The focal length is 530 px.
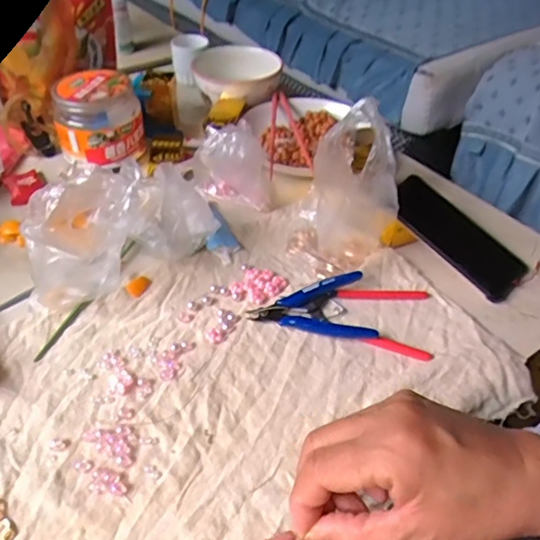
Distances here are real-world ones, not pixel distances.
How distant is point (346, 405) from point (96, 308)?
10.10 inches

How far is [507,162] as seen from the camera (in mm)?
1241

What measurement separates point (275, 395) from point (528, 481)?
0.737 feet

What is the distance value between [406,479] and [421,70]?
1.040 meters

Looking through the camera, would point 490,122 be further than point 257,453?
Yes

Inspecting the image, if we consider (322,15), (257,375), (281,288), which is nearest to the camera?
(257,375)

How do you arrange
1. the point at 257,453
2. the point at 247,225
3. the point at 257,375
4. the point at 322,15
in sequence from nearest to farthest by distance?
the point at 257,453 < the point at 257,375 < the point at 247,225 < the point at 322,15

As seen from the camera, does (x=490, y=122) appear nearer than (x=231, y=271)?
No

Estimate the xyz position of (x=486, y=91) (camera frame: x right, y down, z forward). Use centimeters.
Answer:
(49.9, -41.3, 121.7)

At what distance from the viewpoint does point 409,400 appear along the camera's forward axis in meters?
0.282

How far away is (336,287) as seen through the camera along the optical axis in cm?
53.6

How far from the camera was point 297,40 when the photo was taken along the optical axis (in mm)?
1371

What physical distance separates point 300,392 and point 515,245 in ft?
1.088

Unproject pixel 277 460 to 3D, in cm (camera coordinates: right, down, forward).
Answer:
(0.6, 14.8, 40.8)

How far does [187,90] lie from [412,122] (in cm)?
58.0

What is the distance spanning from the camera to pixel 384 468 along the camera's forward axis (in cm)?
25.3

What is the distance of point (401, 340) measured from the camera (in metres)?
0.499

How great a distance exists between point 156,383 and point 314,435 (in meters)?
0.207

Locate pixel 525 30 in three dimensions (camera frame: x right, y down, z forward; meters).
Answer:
(0.683, -0.639, 1.406)

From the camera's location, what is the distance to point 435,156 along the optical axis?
50.90 inches

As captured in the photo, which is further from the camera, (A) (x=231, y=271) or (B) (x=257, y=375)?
(A) (x=231, y=271)

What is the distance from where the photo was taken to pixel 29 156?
0.712m

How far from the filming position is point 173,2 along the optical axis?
1.724 meters
